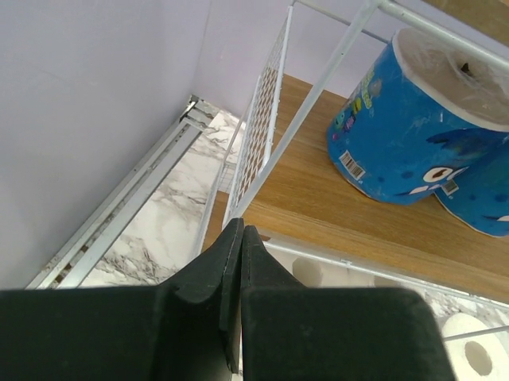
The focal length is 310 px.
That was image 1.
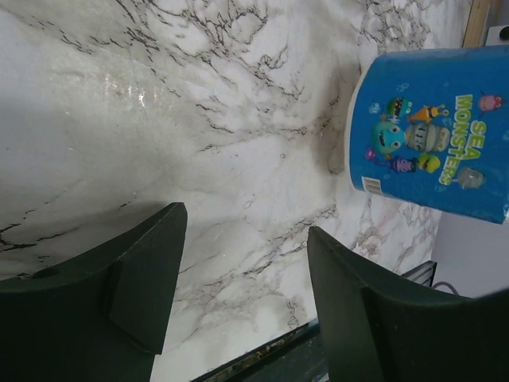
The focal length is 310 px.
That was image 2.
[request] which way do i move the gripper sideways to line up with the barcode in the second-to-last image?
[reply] right
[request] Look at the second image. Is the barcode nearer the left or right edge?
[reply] right
